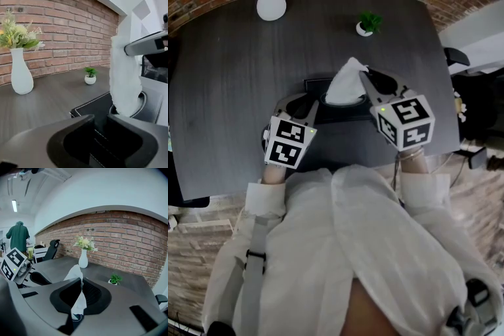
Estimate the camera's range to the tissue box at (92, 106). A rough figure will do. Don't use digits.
Fifteen centimetres.
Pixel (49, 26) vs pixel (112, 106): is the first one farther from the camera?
Yes.
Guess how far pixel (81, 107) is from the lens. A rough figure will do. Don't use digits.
Fifteen centimetres.
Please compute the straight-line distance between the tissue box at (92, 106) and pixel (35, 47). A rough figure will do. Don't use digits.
Forty centimetres.
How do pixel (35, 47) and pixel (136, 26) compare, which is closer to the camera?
Pixel (35, 47).
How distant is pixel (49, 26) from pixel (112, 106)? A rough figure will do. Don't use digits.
Sixty-two centimetres.
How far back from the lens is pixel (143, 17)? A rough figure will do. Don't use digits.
Seventy-nine centimetres.
